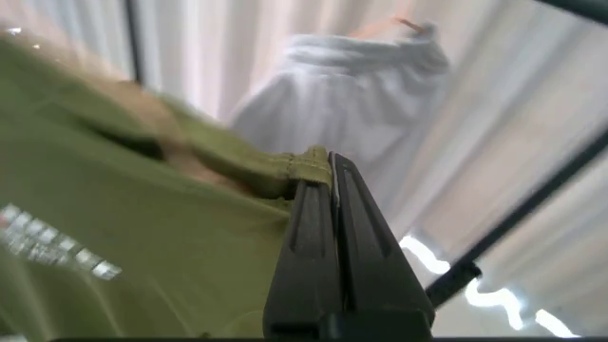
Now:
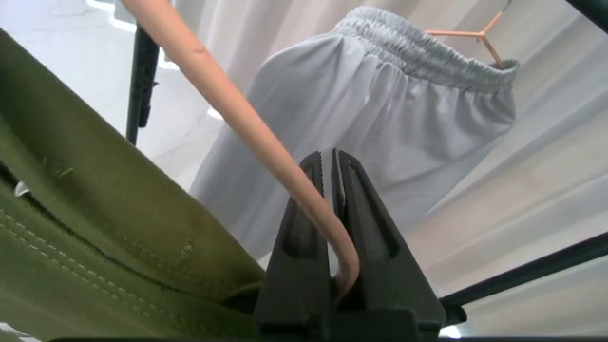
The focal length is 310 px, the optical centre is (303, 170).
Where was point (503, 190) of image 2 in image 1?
[507, 143]
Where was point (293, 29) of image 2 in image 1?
[265, 54]
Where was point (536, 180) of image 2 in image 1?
[535, 124]
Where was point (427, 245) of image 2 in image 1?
[453, 217]
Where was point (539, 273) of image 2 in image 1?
[525, 209]
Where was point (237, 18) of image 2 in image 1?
[214, 59]
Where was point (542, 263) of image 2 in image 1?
[525, 199]
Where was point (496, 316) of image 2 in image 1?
[545, 270]
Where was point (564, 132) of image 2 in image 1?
[545, 70]
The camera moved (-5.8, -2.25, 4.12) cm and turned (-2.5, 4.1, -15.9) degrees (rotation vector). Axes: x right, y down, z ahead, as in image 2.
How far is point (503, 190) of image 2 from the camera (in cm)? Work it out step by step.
Same point in image 1: (507, 143)
Lens distortion: small
Without the rotation = (507, 143) rotated by (2.5, -4.1, 15.9) degrees = (478, 183)
Parallax in x = 478 - 503 = -25 px
Pixels from centre = 478 - 303 = 175 px
Depth = (focal length * move right - pixels from centre * move ahead) / parallax = (310 * (-5.8) - 175 * 4.12) / (-25) = (-1798 - 721) / (-25) = -2519 / (-25) = 100.8 cm
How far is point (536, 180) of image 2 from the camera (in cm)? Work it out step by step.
Same point in image 1: (535, 124)
Lens distortion: small
Without the rotation = (535, 124) rotated by (2.5, -4.1, 15.9) degrees = (508, 172)
Parallax in x = 508 - 536 = -28 px
Pixels from centre = 508 - 303 = 205 px
Depth = (focal length * move right - pixels from centre * move ahead) / parallax = (310 * (-5.8) - 205 * 4.12) / (-28) = (-1798 - 844.6) / (-28) = -2642.6 / (-28) = 94.4 cm
